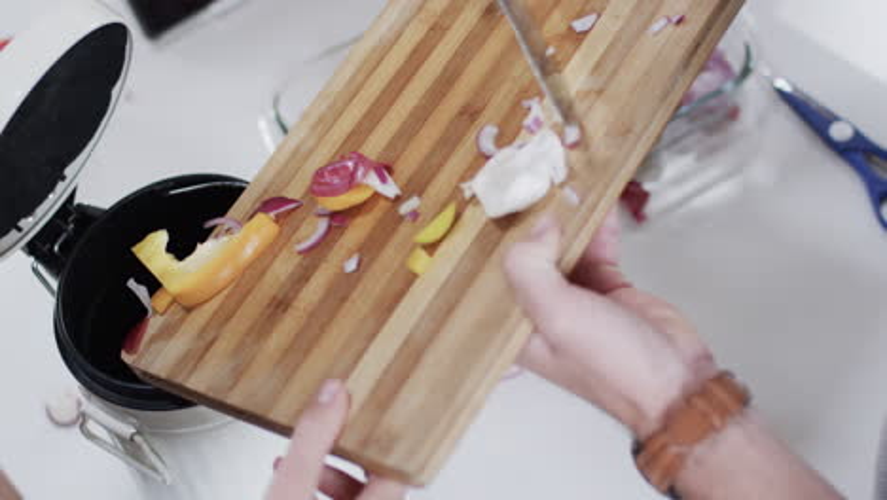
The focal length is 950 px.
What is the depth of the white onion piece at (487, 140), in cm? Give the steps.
Edges: (487, 124), (487, 157)
Actual size: about 2.5 cm
Size in the image = 157 - 124 = 33 px
Distance = focal length * actual size / size in the image = 950 * 2.5 / 33 = 72.0 cm
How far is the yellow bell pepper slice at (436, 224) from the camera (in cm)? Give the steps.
Edges: (415, 243), (457, 204)
Actual size: about 4.2 cm
Size in the image = sqrt((457 - 415)^2 + (243 - 204)^2) = 57 px
Distance = focal length * actual size / size in the image = 950 * 4.2 / 57 = 70.0 cm
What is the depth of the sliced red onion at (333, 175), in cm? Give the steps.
Edges: (309, 186), (357, 170)
Actual size: about 3.9 cm
Size in the image = sqrt((357 - 309)^2 + (186 - 170)^2) = 51 px
Distance = focal length * actual size / size in the image = 950 * 3.9 / 51 = 72.6 cm
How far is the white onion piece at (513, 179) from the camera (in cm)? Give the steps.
Edges: (475, 197), (565, 151)
Actual size: about 7.3 cm
Size in the image = sqrt((565 - 475)^2 + (197 - 151)^2) = 101 px
Distance = focal length * actual size / size in the image = 950 * 7.3 / 101 = 68.7 cm
